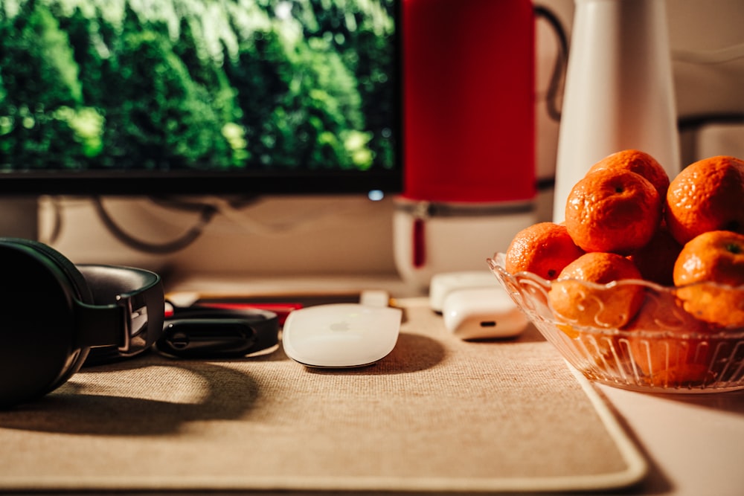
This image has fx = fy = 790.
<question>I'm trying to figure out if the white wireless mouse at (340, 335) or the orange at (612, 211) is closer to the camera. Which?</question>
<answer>The orange.</answer>
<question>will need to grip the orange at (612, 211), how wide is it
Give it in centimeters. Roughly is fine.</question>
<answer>Approximately 5 cm.</answer>
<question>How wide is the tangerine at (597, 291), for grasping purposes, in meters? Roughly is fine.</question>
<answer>Approximately 0.05 m.</answer>
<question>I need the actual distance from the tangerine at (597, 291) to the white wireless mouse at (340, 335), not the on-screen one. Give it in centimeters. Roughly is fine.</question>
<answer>Approximately 15 cm.</answer>
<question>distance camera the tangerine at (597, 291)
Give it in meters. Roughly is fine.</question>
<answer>Approximately 0.37 m.</answer>
